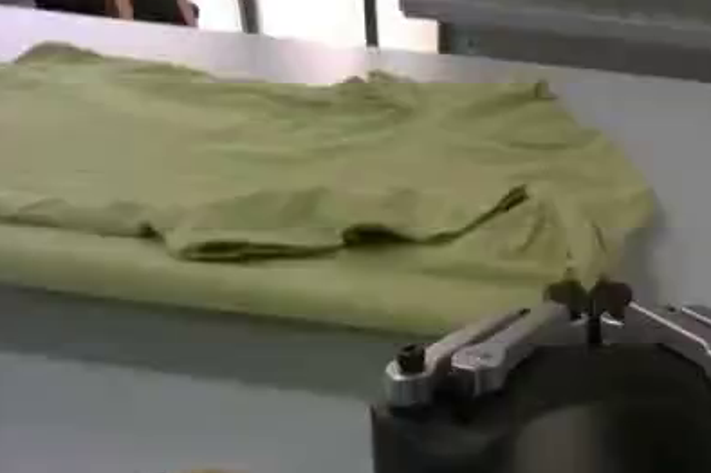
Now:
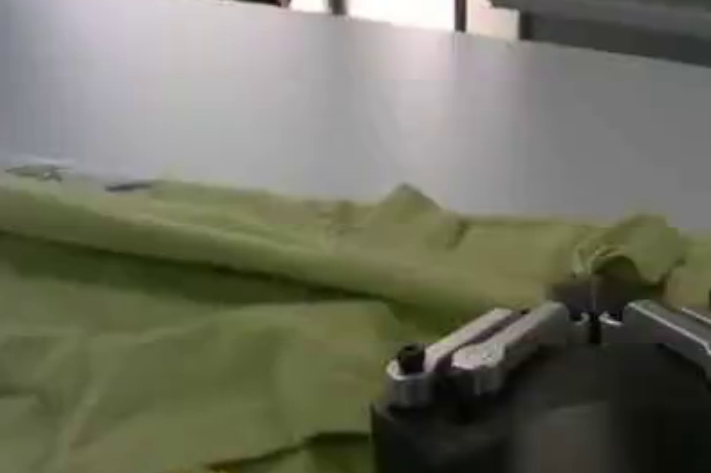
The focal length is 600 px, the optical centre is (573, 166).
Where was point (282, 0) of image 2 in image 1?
[188, 16]
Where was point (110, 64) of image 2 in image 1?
out of view
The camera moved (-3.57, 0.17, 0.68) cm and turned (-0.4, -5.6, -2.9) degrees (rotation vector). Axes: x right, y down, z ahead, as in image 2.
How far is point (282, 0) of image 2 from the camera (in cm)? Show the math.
Same point in image 1: (188, 16)
Lens distortion: small
Without the rotation = (188, 16) rotated by (0.4, 5.6, 2.9) degrees = (273, 3)
Disparity in x = 273 - 282 = -9 px, too small to triangulate
Depth ≈ 165.3 cm
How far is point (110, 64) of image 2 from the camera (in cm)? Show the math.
Same point in image 1: out of view, so can't triangulate
Depth ≈ 46.3 cm
